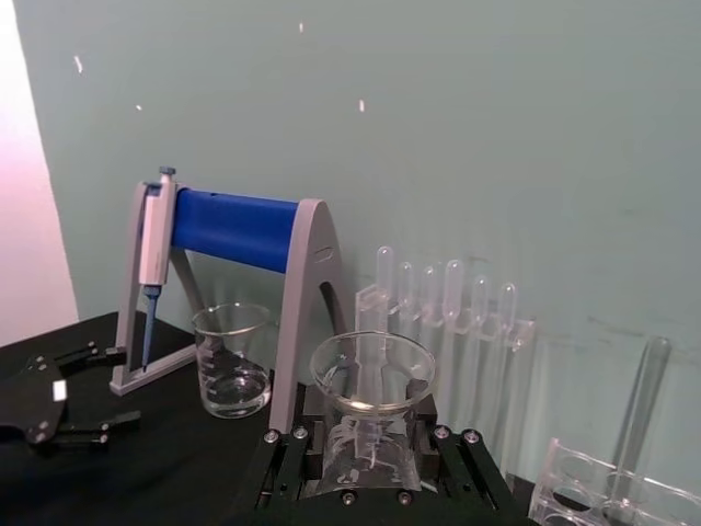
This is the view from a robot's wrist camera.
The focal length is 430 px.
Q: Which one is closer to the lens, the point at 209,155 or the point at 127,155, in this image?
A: Pretty sure it's the point at 209,155.
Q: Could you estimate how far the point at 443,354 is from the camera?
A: It's 44.2 cm away.
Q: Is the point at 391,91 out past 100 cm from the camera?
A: nope
